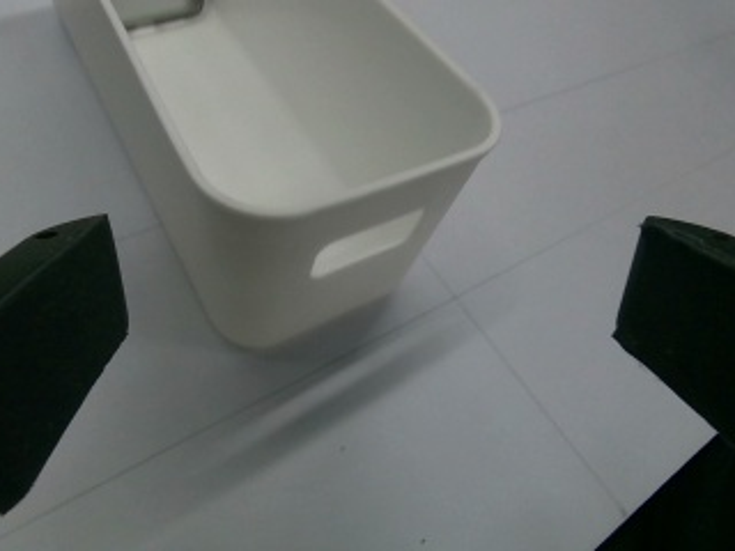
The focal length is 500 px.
**So how far away from us is the spot at [531, 517] in this picture?**
7.3 in

**Can you measure the spot at [577, 111] to the spot at [159, 455]?**
12.6 in

**What's the depth to the spot at [577, 111]?**
13.3 in

**which one closer to camera, the spot at [322, 313] or the spot at [701, 366]?**
The spot at [701, 366]

